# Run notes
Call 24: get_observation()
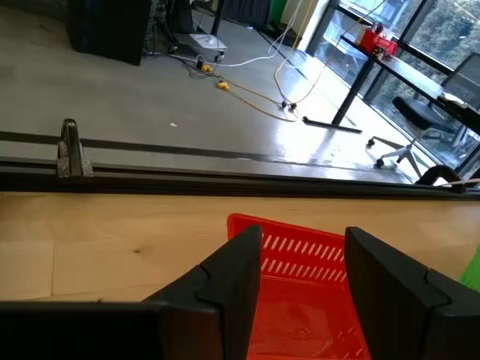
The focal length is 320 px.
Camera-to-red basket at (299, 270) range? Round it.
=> about 30 cm
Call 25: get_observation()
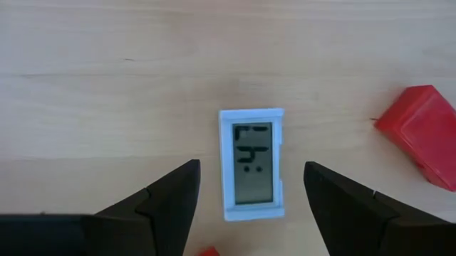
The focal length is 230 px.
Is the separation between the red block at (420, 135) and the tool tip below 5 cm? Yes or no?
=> no
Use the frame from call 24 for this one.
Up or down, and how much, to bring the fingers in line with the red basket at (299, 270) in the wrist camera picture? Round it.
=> 12 cm down
